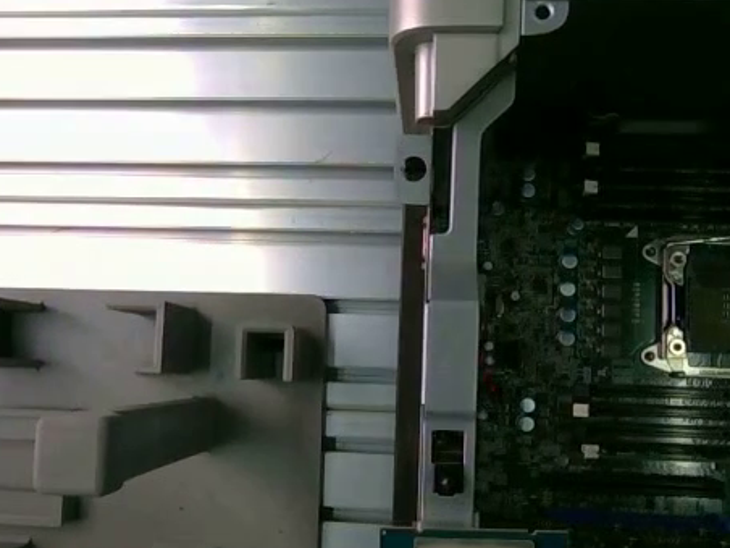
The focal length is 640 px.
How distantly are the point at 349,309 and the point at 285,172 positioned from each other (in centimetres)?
9.0

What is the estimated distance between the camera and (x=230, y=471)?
0.358m

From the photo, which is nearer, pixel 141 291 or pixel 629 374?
pixel 629 374

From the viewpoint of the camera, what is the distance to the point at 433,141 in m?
0.221

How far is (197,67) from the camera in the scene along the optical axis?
39.8cm

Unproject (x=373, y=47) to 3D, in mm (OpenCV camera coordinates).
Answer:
(6, -133, 387)

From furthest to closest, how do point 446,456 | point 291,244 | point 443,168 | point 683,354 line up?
point 291,244 > point 683,354 > point 443,168 > point 446,456

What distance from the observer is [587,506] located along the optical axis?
0.322 metres

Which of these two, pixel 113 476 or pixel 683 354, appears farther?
pixel 683 354

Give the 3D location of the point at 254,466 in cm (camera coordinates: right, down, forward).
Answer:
(-6.3, 10.9, 35.7)

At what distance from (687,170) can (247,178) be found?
0.807 ft

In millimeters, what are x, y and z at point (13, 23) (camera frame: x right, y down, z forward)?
(-220, -156, 417)

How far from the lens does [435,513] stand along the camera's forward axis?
188 millimetres

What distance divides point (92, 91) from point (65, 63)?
26 millimetres

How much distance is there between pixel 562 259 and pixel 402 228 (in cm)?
9.2

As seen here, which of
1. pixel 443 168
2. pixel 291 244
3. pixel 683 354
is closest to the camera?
pixel 443 168

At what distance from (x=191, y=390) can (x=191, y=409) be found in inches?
1.37

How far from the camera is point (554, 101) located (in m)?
0.308

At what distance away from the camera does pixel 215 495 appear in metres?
0.356

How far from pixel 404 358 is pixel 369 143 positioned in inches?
5.04

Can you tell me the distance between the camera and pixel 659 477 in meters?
0.320

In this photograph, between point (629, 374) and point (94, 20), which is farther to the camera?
point (94, 20)

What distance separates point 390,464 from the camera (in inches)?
13.95
